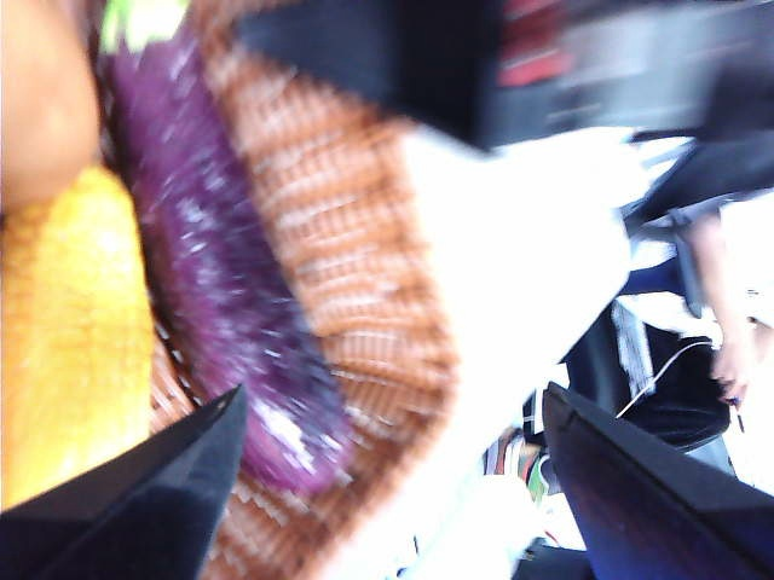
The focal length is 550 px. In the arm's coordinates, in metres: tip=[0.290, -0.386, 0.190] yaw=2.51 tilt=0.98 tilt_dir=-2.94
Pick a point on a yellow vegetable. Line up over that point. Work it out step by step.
Yellow vegetable: pixel (61, 351)
Spot straight below the gripper: (395, 401)
Error right in the image ≈ -0.050 m
Error up in the image ≈ 0.021 m
Image right, in the arm's axes = (cos(yaw), sin(yaw)) = (cos(2.51), sin(2.51)) = (-0.807, 0.590)
Image up, in the arm's axes = (-sin(yaw), cos(yaw)) = (-0.590, -0.807)
Move = error right × image right + error up × image up = -0.050 × (-0.807, 0.590) + 0.021 × (-0.590, -0.807) = (0.028, -0.046) m
Goal = tip + move = (0.290, -0.386) + (0.028, -0.046) = (0.318, -0.432) m
Distance to move = √(0.028² + (-0.046)²) = 0.054 m
Lined up before moving (within 0.02 m)? 0.054 ≥ 0.02, so no
